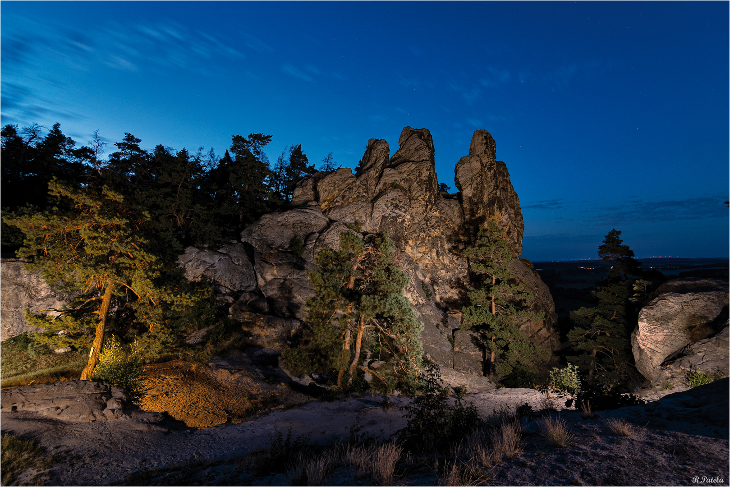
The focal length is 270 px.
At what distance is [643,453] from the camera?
17.2ft

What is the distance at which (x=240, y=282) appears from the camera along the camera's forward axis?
83.6 ft

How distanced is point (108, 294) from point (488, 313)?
29.3 meters

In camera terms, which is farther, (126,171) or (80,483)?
(126,171)

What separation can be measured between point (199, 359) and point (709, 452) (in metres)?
19.9

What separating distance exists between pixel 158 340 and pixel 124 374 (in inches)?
102

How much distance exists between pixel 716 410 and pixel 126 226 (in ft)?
68.0

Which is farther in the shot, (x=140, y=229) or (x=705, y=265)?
(x=705, y=265)

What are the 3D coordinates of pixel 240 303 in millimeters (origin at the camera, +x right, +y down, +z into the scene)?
(-10610, 5075, 22781)

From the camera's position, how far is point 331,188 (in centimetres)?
3691

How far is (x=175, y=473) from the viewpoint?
292 inches

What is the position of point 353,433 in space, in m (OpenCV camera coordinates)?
(-0.42, 6.72, 9.50)

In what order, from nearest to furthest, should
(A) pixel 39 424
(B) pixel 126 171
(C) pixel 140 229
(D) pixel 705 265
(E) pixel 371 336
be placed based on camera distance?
(A) pixel 39 424
(C) pixel 140 229
(E) pixel 371 336
(B) pixel 126 171
(D) pixel 705 265

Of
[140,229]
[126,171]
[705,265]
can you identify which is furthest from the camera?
[705,265]

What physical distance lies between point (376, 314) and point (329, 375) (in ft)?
23.7

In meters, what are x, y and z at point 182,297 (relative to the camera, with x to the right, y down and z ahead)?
(-8.59, 2.54, 12.65)

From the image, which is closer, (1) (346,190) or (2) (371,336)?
(2) (371,336)

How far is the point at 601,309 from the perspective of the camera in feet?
80.6

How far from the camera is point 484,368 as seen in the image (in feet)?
94.3

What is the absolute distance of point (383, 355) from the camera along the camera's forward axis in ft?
55.7

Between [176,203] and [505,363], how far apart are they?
1420 inches

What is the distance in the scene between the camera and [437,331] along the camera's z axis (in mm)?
29078

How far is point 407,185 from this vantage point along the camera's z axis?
126 ft
